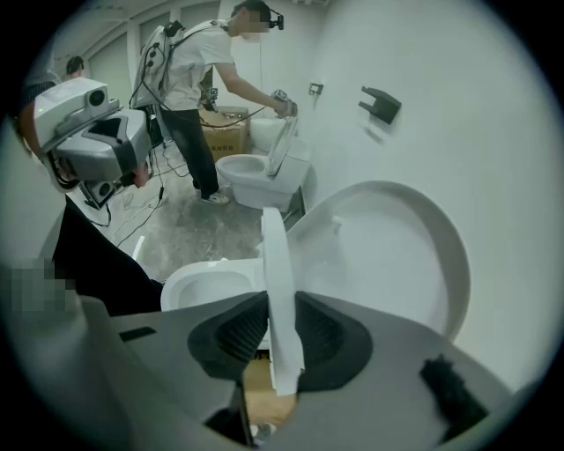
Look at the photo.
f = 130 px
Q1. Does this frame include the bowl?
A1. Yes.

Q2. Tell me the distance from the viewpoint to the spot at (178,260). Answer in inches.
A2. 34.0 inches.

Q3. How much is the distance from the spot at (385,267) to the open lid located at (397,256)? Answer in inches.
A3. 1.0 inches.

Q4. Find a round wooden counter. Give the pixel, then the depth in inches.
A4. I don't see any round wooden counter in this image.

